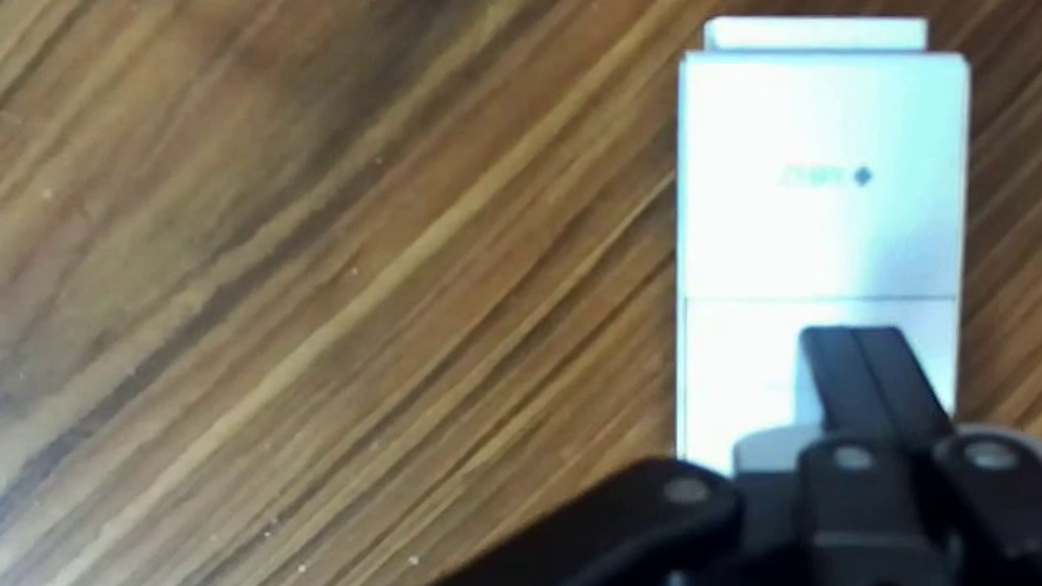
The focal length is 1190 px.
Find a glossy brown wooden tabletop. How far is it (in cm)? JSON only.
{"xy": [158, 339], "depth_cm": 19.3}
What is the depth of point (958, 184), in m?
0.177
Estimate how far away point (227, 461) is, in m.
0.196
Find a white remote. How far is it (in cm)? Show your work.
Position in the image: (819, 228)
Edges: (677, 241), (965, 244)
Size in pixels = √((965 − 677)² + (244 − 241)²) = 288 px
Actual size ≈ 4.3 cm
Depth = focal length × actual size / size in pixels = 1190 × 4.3 / 288 = 17.8 cm
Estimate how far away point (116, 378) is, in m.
0.193
